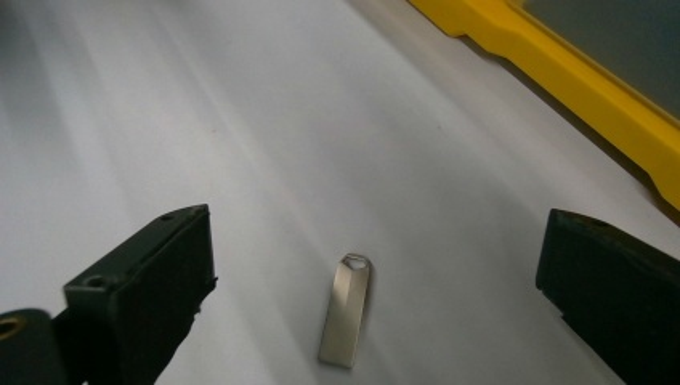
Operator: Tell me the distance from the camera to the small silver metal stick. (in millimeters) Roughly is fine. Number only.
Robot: 124
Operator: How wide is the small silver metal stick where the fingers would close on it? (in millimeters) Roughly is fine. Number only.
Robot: 13
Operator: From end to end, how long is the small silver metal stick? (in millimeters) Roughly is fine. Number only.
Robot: 39
